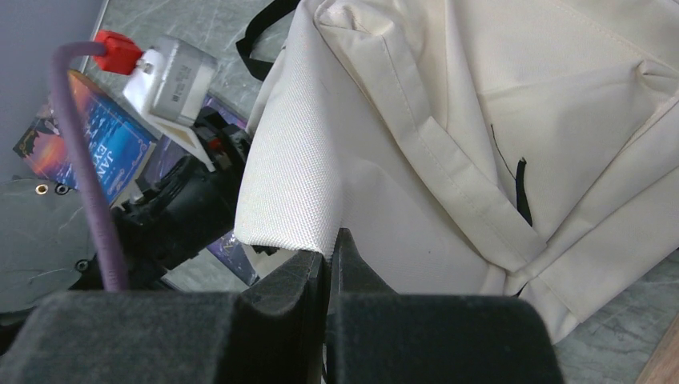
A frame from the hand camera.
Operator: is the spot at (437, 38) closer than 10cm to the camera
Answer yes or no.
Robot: No.
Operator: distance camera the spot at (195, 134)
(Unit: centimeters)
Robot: 21.6cm, roughly.
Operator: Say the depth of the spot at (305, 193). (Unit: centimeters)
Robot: Around 13.5cm.
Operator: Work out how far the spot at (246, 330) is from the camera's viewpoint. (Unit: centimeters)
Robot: Maybe 3.7cm.
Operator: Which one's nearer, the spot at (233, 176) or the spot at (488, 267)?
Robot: The spot at (233, 176), by the look of it.
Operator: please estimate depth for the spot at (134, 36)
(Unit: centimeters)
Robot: 49.2cm, roughly.
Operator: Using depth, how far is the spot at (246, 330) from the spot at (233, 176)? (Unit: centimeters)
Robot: I get 20.5cm.
